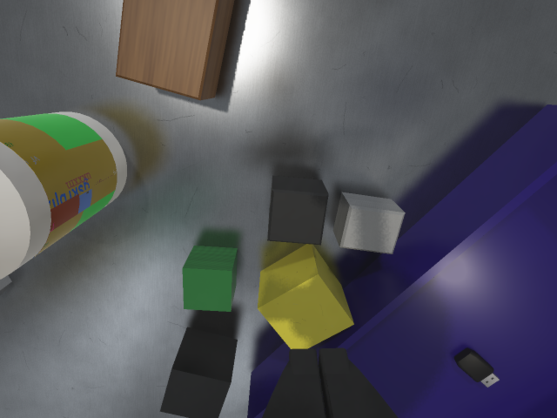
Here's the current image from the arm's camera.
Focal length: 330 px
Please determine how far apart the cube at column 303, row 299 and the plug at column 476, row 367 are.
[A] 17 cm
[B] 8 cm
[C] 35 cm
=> A
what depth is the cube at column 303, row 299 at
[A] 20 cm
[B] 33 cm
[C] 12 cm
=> A
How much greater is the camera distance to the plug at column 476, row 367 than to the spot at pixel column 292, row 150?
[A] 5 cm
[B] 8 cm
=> A
